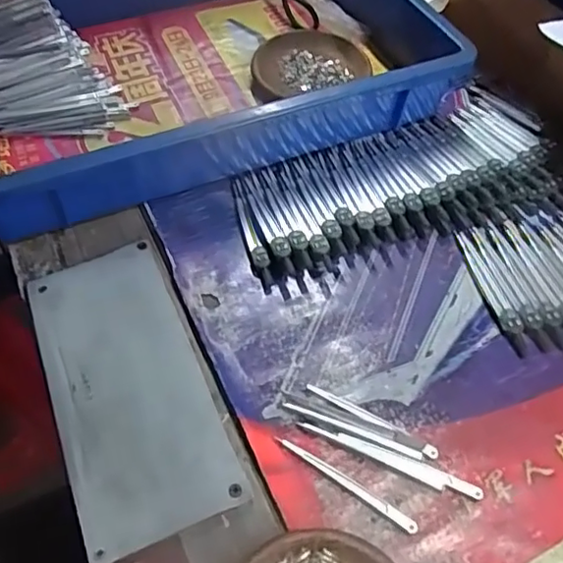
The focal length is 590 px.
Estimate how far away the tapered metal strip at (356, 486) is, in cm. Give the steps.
Edge pixels: (279, 437), (417, 532)
Actual size ~ 10.1 cm
Apparent size = sqrt((417 - 279)**2 + (532 - 437)**2) = 168 px
Depth = focal length * actual size / apparent size = 590 * 10.1 / 168 = 35.5 cm
